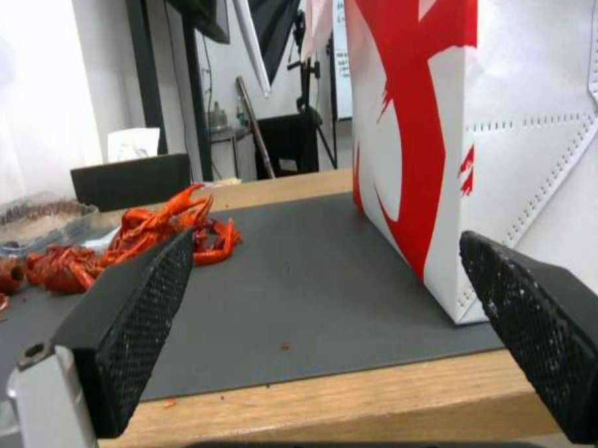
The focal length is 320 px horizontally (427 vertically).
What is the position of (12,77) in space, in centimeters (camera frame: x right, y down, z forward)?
(-66.1, -25.3, 73.1)

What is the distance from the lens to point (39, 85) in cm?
73.6

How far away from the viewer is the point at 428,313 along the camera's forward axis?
9.02 inches

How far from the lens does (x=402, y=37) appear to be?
0.755ft

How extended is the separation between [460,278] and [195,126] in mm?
1350

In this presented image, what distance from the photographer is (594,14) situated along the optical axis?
183mm

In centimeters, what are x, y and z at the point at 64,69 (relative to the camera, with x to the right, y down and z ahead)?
(-54.5, -26.9, 73.5)

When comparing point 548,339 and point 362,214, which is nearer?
point 548,339

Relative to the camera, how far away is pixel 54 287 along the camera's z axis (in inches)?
13.15

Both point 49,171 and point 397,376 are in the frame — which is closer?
point 397,376

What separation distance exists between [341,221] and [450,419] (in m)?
0.287

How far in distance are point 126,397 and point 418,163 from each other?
8.40 inches

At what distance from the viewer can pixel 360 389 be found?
18.0 centimetres

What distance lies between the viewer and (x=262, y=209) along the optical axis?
53.7 centimetres

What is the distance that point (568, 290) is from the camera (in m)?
0.083

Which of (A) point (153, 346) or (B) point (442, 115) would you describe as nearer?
(A) point (153, 346)

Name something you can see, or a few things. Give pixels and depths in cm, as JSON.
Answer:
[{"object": "red-and-white takeout bag", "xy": [508, 118], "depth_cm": 18.6}]

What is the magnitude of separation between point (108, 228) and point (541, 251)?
59.7cm
